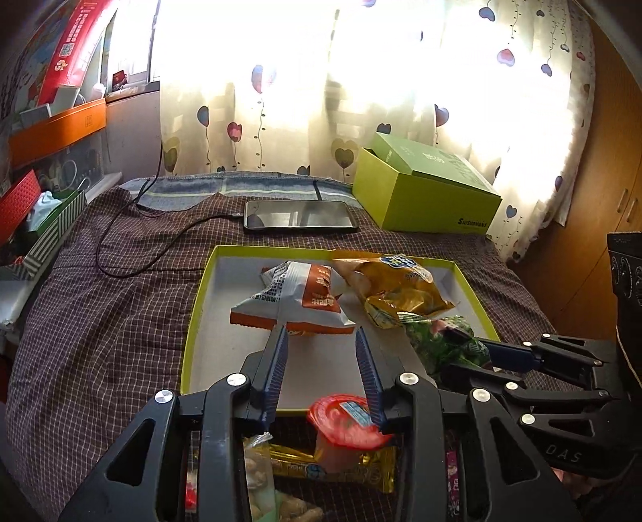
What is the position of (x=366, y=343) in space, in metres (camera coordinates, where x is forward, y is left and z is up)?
(0.101, -0.020, -0.031)

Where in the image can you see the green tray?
(191, 321)

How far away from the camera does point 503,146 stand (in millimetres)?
511

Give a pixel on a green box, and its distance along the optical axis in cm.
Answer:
(424, 200), 34.6 cm

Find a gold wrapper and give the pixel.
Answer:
[300, 465]

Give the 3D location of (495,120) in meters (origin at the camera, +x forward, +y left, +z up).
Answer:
(0.476, -0.508, 0.429)

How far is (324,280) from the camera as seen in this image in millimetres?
178

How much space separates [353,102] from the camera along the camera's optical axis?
0.466 meters

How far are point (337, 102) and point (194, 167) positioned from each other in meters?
0.347

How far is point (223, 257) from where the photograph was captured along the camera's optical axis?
0.224 metres

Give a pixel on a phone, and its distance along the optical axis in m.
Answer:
(300, 215), 0.347 m

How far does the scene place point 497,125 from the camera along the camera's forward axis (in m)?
0.482

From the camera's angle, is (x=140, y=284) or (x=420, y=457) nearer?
(x=420, y=457)

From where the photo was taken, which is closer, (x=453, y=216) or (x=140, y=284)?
(x=140, y=284)

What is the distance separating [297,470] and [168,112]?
21.02 inches

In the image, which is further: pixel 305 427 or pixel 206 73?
pixel 206 73

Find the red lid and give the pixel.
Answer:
(346,421)

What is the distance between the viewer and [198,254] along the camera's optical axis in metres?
0.259

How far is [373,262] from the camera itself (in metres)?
0.217

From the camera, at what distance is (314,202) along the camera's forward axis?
1.247ft

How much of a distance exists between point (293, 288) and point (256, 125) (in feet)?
1.347

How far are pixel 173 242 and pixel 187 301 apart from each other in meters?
0.084
